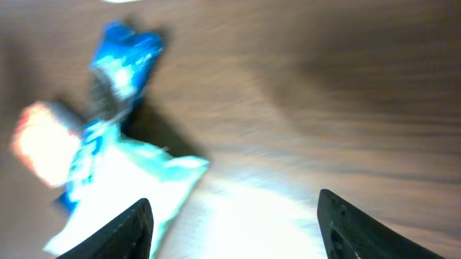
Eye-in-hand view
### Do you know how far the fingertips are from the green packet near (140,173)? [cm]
11.7

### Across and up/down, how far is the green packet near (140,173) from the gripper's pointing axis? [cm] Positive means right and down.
-7.2, 4.0

